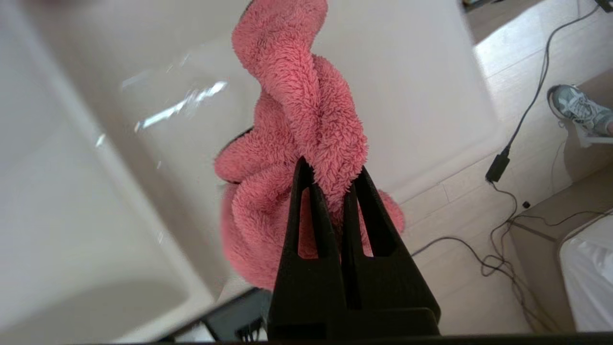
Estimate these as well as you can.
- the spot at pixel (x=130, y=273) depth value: 38.1 cm
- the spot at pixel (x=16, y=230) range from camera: 37.8 cm
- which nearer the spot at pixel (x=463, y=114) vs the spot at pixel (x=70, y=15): The spot at pixel (x=70, y=15)
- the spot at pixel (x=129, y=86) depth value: 31.3 cm
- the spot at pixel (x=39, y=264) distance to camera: 38.7 cm
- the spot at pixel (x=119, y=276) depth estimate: 38.4 cm
